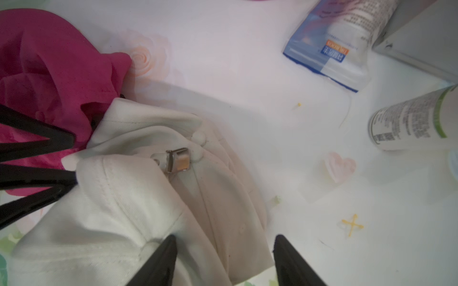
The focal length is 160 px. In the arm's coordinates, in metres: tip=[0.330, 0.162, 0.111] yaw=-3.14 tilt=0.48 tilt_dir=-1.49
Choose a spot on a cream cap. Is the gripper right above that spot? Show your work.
Cream cap: pixel (124, 198)
Spot straight below the gripper: (227, 218)
Offset right in the picture ≈ -0.055 m
Offset up in the picture ≈ 0.025 m
Picture right, in the arm's axes = (cos(yaw), sin(yaw)) = (cos(-3.14), sin(-3.14)) = (-1.000, -0.002)
Picture up, in the arm's axes = (-sin(yaw), cos(yaw)) = (0.002, -1.000)
Move = offset right * picture right + offset up * picture up = -0.055 * (-1.000, -0.002) + 0.025 * (0.002, -1.000) = (0.055, -0.025) m
New position = tip + move = (0.330, 0.162) + (0.055, -0.025) = (0.385, 0.137) m
Distance to move = sqrt(0.055^2 + (-0.025)^2) = 0.060 m
Lined up (within 0.02 m)? 0.060 >= 0.02, so no
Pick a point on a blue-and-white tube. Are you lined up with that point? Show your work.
Blue-and-white tube: pixel (341, 49)
Spot straight below the gripper: (227, 218)
Offset right in the picture ≈ 0.120 m
Offset up in the picture ≈ 0.154 m
Picture right, in the arm's axes = (cos(yaw), sin(yaw)) = (cos(-3.14), sin(-3.14)) = (-1.000, -0.002)
Picture up, in the arm's axes = (-sin(yaw), cos(yaw)) = (0.002, -1.000)
Move = offset right * picture right + offset up * picture up = 0.120 * (-1.000, -0.002) + 0.154 * (0.002, -1.000) = (-0.120, -0.154) m
New position = tip + move = (0.330, 0.162) + (-0.120, -0.154) = (0.210, 0.008) m
Distance to move = sqrt((-0.120)^2 + (-0.154)^2) = 0.195 m
Lined up (within 0.02 m)? 0.195 >= 0.02, so no
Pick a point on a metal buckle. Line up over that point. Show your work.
Metal buckle: pixel (177, 159)
Spot straight below the gripper: (227, 218)
Offset right in the picture ≈ -0.038 m
Offset up in the picture ≈ 0.043 m
Picture right, in the arm's axes = (cos(yaw), sin(yaw)) = (cos(-3.14), sin(-3.14)) = (-1.000, -0.002)
Picture up, in the arm's axes = (-sin(yaw), cos(yaw)) = (0.002, -1.000)
Move = offset right * picture right + offset up * picture up = -0.038 * (-1.000, -0.002) + 0.043 * (0.002, -1.000) = (0.038, -0.043) m
New position = tip + move = (0.330, 0.162) + (0.038, -0.043) = (0.368, 0.119) m
Distance to move = sqrt(0.038^2 + (-0.043)^2) = 0.057 m
Lined up before moving (within 0.02 m)? 0.057 >= 0.02, so no
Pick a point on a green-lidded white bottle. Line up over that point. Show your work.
Green-lidded white bottle: pixel (408, 124)
Spot straight below the gripper: (227, 218)
Offset right in the picture ≈ 0.164 m
Offset up in the picture ≈ 0.075 m
Picture right, in the arm's axes = (cos(yaw), sin(yaw)) = (cos(-3.14), sin(-3.14)) = (-1.000, -0.002)
Picture up, in the arm's axes = (-sin(yaw), cos(yaw)) = (0.002, -1.000)
Move = offset right * picture right + offset up * picture up = 0.164 * (-1.000, -0.002) + 0.075 * (0.002, -1.000) = (-0.164, -0.075) m
New position = tip + move = (0.330, 0.162) + (-0.164, -0.075) = (0.166, 0.087) m
Distance to move = sqrt((-0.164)^2 + (-0.075)^2) = 0.180 m
Lined up before moving (within 0.02 m)? 0.180 >= 0.02, so no
